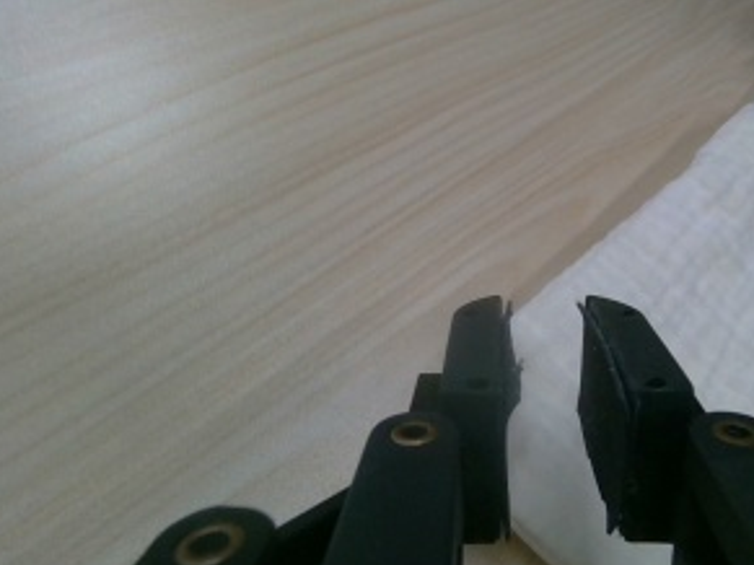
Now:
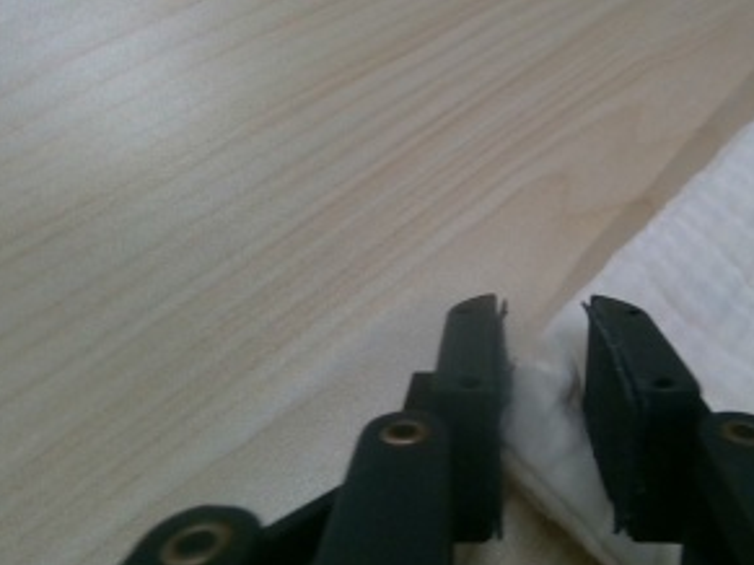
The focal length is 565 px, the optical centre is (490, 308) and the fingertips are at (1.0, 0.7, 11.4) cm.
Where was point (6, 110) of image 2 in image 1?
[13, 189]
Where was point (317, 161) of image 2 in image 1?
[295, 245]
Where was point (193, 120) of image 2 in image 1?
[184, 203]
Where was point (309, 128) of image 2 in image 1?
[290, 213]
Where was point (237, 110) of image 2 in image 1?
[225, 194]
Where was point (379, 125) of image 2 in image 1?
[353, 212]
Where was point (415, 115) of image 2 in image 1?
[386, 203]
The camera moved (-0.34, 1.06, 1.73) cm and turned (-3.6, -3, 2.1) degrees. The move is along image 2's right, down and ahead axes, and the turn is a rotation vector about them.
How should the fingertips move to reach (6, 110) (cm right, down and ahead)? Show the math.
Match in image 1: (13, 189)
Lens distortion: small
Corrected for the turn = (13, 189) rotated by (3.6, 3, -2.1) degrees = (51, 174)
Disparity in y = 174 - 110 = 64 px
Pixels from centre = 174 - 308 = -134 px
Depth = (focal length * move down - pixels from centre * move ahead) / disparity = (565 * 1.06 - (-134) * 1.73) / 64 = (598.9 - (-231.82)) / 64 = 830.72 / 64 = 13.0 cm
Right of the camera ≈ -11.3 cm
Down from the camera ≈ -4.6 cm
From the fingertips = (right, down, depth) - fingertips = (-11.3, -4.6, 13.0) - (1.0, 0.7, 11.4) = (-12.3, -5.3, 1.6) cm
Between the fingers? no
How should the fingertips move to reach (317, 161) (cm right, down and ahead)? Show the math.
Match in image 1: (295, 245)
Lens distortion: small
Corrected for the turn = (295, 245) rotated by (3.6, 3, -2.1) degrees = (323, 217)
Disparity in y = 217 - 161 = 56 px
Pixels from centre = 217 - 308 = -91 px
Depth = (focal length * move down - pixels from centre * move ahead) / disparity = (565 * 1.06 - (-91) * 1.73) / 56 = (598.9 - (-157.43)) / 56 = 756.33 / 56 = 13.5 cm
Right of the camera = (x - centre x) * depth / focal length = (317 - 490) * 13.5 / 565 = -4.1 cm
Down from the camera = (y - centre y) * depth / focal length = (161 - 308) * 13.5 / 565 = -3.5 cm
From the fingertips = (right, down, depth) - fingertips = (-4.1, -3.5, 13.5) - (1.0, 0.7, 11.4) = (-5.1, -4.2, 2.1) cm
Between the fingers? no
